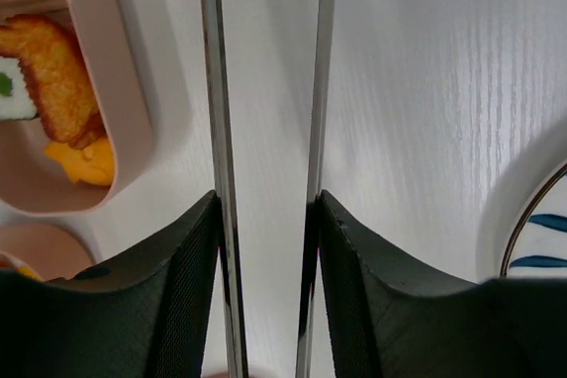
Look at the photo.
Operator: What side-to-side motion aligns the claw with the sushi roll?
A. 15.4 cm right B. 15.4 cm left
Robot: B
Operator: How far does the hand need to go straight ahead to be even with the sushi roll?
A. 8.3 cm B. 3.5 cm C. 12.8 cm D. 5.4 cm
Robot: A
